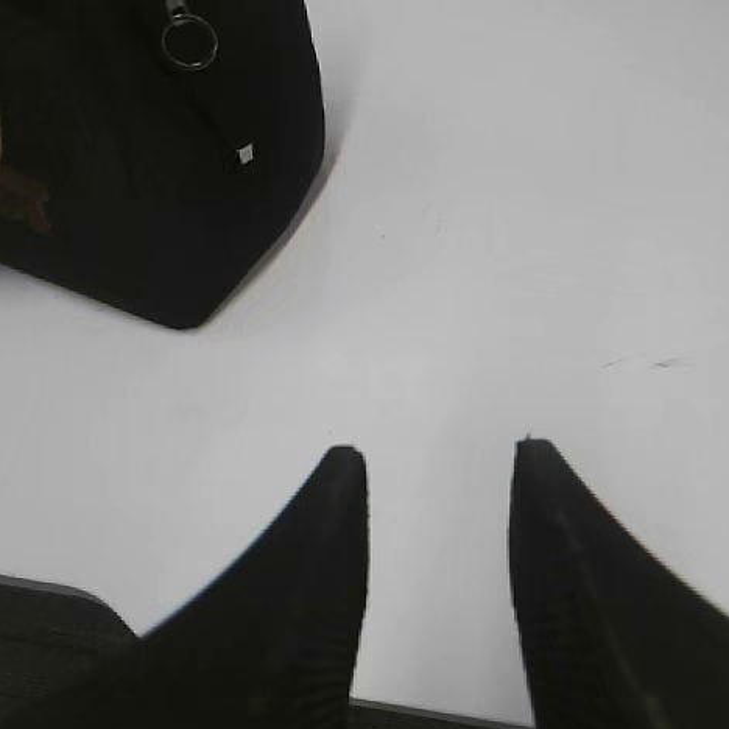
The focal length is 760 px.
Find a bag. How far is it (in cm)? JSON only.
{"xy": [150, 158], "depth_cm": 33.7}
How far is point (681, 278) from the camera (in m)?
0.44
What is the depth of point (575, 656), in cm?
7.9
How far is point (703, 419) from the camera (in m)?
0.39
